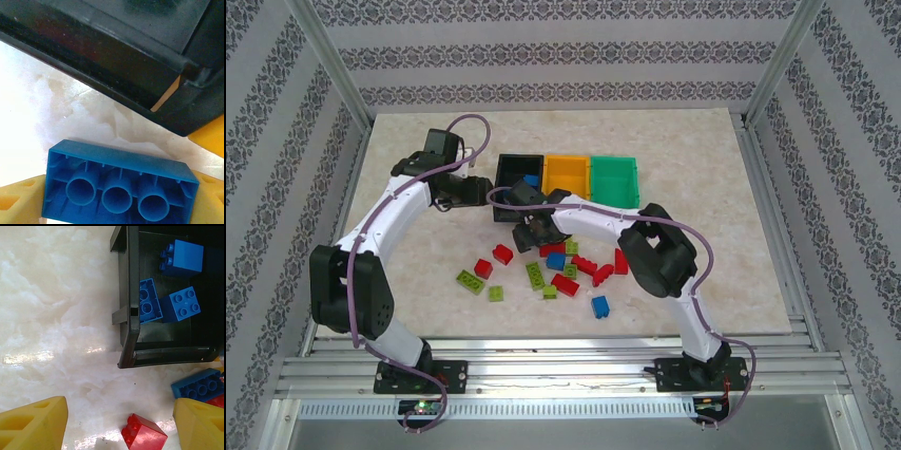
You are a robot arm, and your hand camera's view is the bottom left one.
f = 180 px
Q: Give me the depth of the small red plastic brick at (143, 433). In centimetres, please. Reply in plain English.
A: The distance between the lens and the small red plastic brick at (143, 433) is 21 centimetres.
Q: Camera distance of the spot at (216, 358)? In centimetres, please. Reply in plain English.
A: The spot at (216, 358) is at a depth of 22 centimetres.
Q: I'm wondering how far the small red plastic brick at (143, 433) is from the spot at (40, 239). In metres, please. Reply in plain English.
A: From the spot at (40, 239) to the small red plastic brick at (143, 433) it is 0.25 metres.
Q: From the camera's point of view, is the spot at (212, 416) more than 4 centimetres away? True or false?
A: true
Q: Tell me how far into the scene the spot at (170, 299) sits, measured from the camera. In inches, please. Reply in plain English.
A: The spot at (170, 299) lies at roughly 8 inches from the camera.
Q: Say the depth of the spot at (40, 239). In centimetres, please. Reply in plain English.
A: The distance between the lens and the spot at (40, 239) is 21 centimetres.
